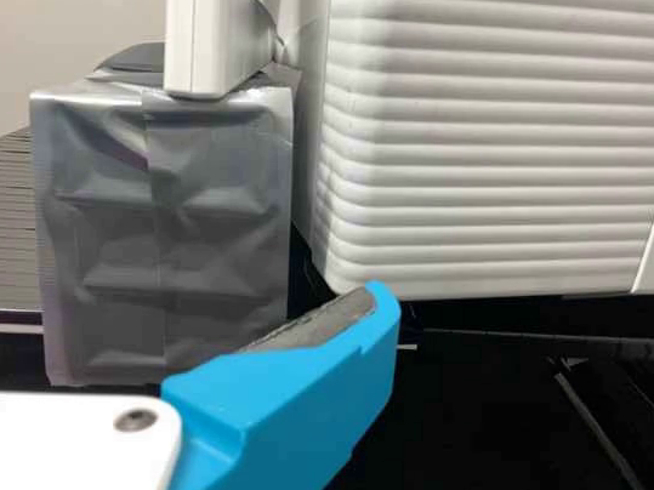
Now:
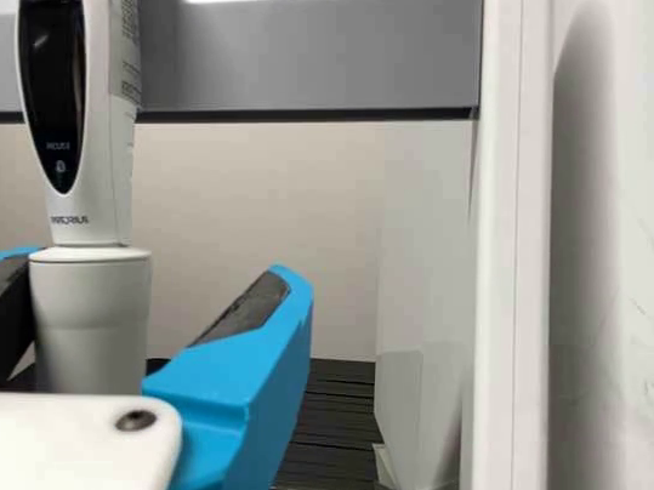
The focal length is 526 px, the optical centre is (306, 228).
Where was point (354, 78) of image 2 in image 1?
out of view
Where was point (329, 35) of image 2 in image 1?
out of view
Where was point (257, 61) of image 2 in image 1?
out of view
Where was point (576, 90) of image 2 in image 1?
out of view
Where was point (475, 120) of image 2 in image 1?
out of view
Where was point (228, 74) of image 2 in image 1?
out of view
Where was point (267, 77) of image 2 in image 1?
out of view
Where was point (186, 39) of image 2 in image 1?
out of view
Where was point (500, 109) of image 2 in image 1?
out of view
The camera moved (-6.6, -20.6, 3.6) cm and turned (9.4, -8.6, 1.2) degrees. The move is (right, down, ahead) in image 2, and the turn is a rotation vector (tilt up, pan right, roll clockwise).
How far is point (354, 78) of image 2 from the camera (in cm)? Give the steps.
Same point in image 1: out of view, so can't triangulate
Depth ≈ 17.3 cm
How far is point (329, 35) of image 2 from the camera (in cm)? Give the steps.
Same point in image 1: out of view, so can't triangulate
Depth ≈ 17.4 cm
